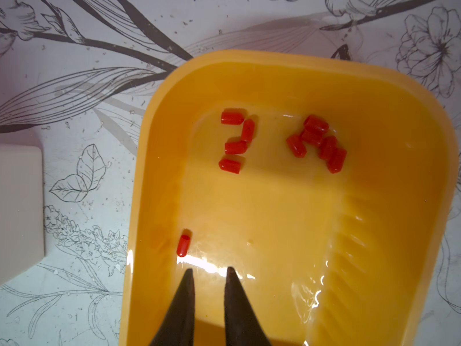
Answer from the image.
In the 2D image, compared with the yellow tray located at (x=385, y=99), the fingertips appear lower.
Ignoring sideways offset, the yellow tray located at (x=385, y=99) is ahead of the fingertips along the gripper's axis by 1.9 in.
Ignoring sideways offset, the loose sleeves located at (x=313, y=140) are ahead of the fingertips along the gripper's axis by 3.4 in.
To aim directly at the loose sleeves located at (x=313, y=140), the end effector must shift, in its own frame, up.
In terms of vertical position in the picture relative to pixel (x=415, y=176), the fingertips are further down.
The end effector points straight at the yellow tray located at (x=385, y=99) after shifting 3.7 in right and 2.9 in up.
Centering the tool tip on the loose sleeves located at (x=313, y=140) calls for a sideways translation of 3.3 in right.
